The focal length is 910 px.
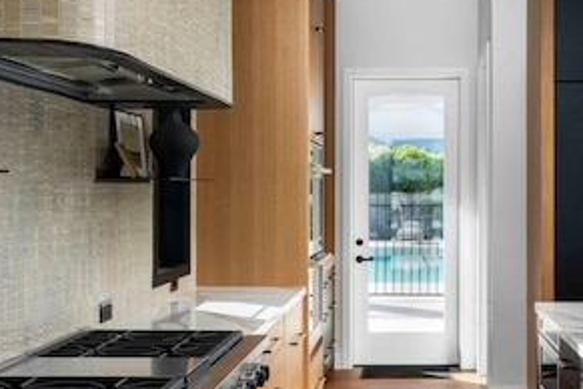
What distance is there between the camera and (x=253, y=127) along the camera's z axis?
477 centimetres

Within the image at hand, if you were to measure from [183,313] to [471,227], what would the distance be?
11.5ft

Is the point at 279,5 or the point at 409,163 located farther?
the point at 409,163

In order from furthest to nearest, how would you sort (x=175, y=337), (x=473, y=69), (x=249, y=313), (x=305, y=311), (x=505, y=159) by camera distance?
(x=473, y=69), (x=505, y=159), (x=305, y=311), (x=249, y=313), (x=175, y=337)

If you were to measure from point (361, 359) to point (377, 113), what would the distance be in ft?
6.19

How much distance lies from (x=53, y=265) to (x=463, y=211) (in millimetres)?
4394

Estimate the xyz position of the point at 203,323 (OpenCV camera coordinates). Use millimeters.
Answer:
(-310, 461, 3267)

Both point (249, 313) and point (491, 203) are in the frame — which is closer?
point (249, 313)

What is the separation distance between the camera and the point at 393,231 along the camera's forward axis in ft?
22.5

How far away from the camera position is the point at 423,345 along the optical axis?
22.5 ft

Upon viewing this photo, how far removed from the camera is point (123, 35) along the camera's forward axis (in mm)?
2035

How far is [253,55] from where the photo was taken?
480cm

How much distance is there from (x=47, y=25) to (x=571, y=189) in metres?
3.62

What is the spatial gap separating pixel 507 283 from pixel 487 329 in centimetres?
35

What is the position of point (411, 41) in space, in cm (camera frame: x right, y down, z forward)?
(89, -113, 674)

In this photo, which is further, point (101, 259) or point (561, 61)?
point (561, 61)

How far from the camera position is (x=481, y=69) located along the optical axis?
642cm

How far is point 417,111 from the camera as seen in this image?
269 inches

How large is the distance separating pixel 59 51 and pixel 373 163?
4.92m

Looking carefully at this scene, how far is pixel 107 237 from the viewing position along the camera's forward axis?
3265mm

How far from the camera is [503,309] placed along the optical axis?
18.3 feet

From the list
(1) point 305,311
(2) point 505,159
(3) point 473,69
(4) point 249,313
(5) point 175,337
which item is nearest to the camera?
(5) point 175,337

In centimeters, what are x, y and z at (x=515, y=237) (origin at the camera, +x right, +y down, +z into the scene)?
(140, 26, 556)
